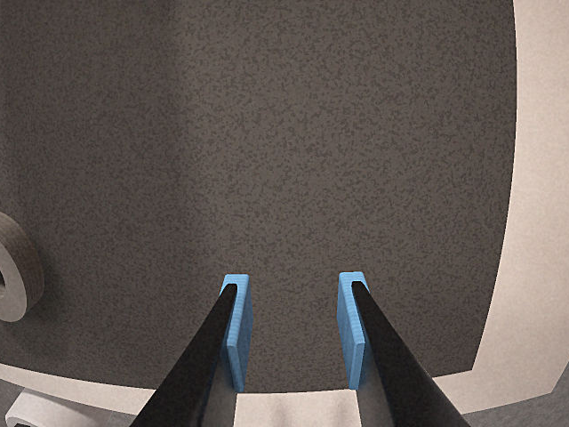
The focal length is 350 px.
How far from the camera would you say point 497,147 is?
135 millimetres

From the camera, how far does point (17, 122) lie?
13.7 centimetres

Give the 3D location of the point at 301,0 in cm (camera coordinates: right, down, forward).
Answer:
(0.6, -8.2, 11.8)

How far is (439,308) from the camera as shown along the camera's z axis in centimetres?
16.6

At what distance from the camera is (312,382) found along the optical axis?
0.186 meters

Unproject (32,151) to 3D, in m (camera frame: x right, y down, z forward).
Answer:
(-0.126, -0.031, 0.142)

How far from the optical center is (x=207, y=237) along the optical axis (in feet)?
0.508

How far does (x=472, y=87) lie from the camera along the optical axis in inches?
4.99

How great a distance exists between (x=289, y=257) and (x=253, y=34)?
9.6cm

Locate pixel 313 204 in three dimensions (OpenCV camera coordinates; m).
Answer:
(0.012, -0.004, 0.148)

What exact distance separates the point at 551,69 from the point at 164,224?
196mm

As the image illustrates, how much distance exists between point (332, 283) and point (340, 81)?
0.296ft

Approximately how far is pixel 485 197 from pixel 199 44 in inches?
5.57

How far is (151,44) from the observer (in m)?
0.125

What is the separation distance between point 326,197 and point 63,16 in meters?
0.146

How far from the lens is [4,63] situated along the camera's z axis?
12.6 cm

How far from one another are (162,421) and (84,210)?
133 millimetres

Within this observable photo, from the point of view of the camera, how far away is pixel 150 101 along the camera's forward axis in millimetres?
134
